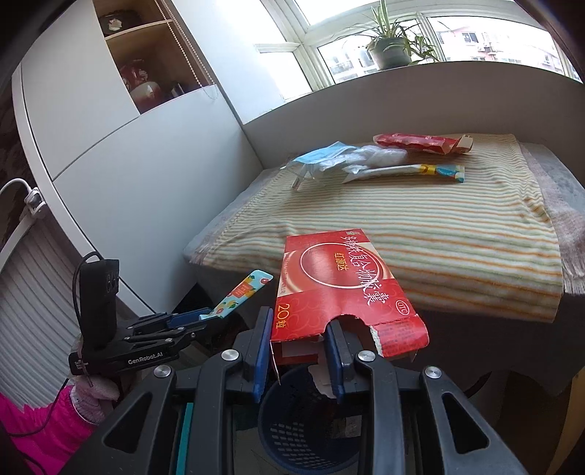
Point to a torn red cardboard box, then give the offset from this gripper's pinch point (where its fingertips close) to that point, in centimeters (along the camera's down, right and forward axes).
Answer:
(340,285), offset (-1.8, 2.6, 0.1)

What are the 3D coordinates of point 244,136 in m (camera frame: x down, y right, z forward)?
(-0.417, -0.178, 0.708)

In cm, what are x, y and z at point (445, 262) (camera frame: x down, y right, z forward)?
(0.8, 13.0, 16.2)

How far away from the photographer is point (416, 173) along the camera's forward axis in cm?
26.9

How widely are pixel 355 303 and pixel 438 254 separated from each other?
0.113m

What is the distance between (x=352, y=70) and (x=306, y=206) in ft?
3.891

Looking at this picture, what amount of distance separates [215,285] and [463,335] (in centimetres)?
45.3

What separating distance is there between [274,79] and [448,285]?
101.1 centimetres

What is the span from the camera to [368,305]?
0.114m

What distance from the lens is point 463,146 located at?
23.3cm

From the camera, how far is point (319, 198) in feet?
1.139

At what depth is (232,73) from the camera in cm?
60.7

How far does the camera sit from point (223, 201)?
68.4 centimetres

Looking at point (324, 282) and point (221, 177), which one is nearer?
point (324, 282)

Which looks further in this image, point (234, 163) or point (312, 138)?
point (234, 163)

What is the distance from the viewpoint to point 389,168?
0.951 ft

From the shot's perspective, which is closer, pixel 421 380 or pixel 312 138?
pixel 421 380

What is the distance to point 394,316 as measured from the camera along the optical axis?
105 millimetres
